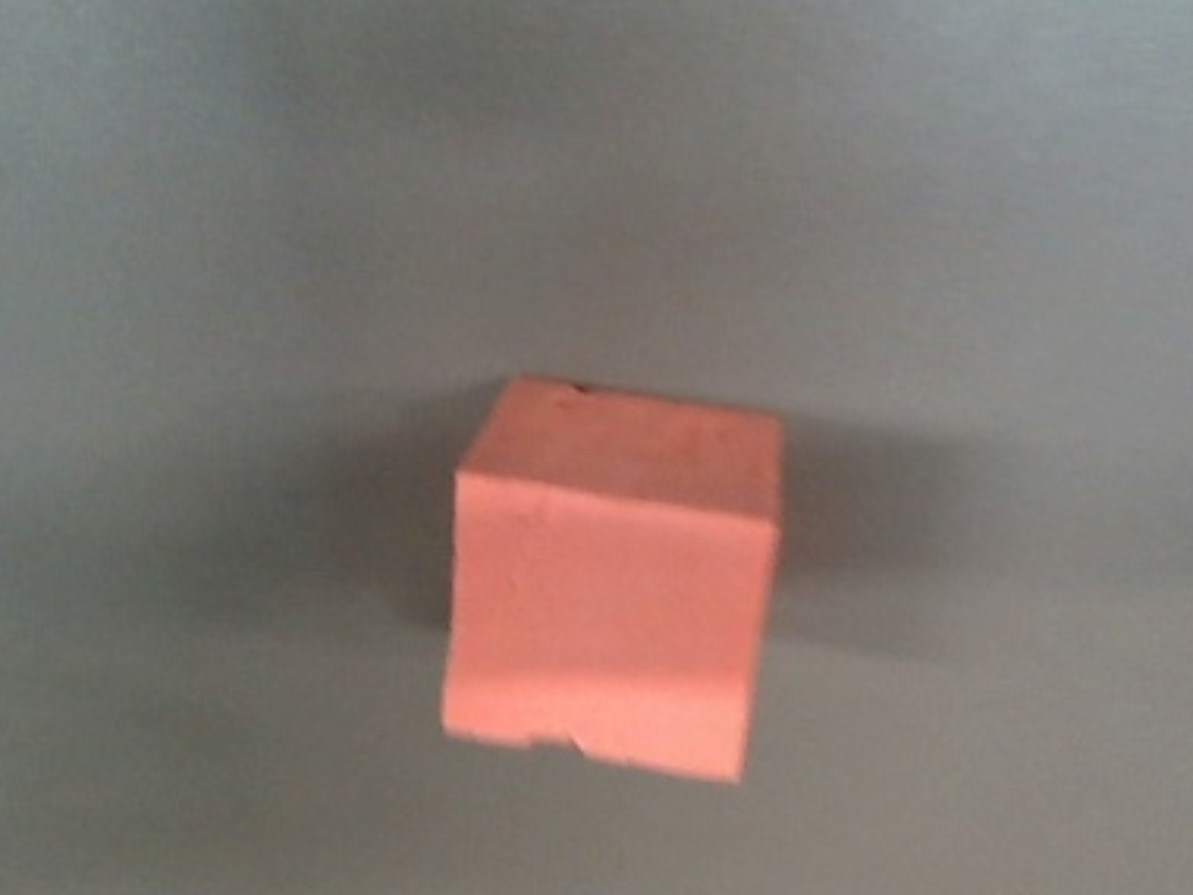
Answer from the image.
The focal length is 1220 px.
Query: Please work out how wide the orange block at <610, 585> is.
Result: About 6.3 centimetres.
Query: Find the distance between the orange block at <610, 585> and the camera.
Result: About 24.0 centimetres.
